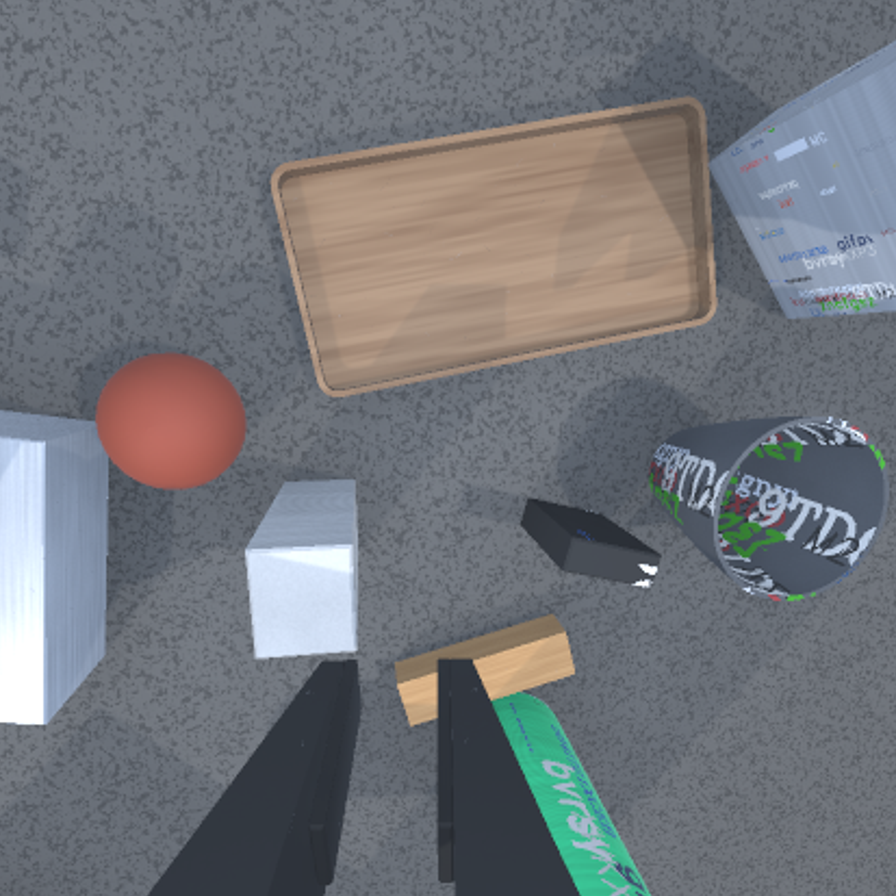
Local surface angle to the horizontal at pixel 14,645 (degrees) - 0°
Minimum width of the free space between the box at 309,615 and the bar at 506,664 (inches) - 2.0 in
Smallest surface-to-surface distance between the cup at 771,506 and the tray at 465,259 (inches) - 1.4 in
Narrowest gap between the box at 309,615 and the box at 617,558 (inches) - 2.5 in
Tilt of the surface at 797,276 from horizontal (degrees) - 90°
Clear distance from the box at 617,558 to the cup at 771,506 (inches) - 0.5 in
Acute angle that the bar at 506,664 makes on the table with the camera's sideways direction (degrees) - 15°
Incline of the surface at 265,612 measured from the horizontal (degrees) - 1°
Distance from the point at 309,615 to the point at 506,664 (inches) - 4.2 in
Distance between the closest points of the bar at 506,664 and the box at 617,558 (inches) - 1.4 in
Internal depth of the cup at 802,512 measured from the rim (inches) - 2.2 in
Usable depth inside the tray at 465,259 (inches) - 0.3 in
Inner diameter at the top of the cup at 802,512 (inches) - 2.2 in
